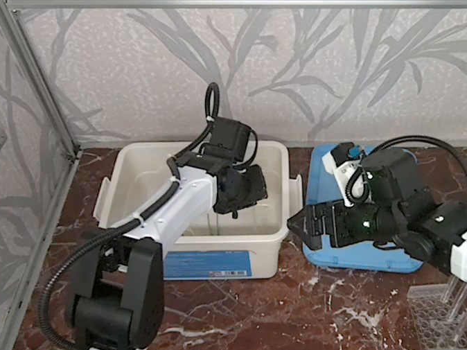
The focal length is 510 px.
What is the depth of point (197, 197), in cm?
68.0
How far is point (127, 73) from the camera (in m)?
1.122
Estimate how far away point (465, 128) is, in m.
1.261
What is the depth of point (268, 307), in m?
0.969
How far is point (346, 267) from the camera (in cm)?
101.6
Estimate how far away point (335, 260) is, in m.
1.019
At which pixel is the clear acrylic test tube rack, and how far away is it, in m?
(430, 306), 0.940 m
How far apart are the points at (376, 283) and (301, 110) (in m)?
0.450
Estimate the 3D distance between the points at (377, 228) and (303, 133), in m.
0.606
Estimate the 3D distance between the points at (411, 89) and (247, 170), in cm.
47.7
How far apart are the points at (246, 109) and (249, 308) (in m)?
0.478
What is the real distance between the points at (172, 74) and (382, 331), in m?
0.699
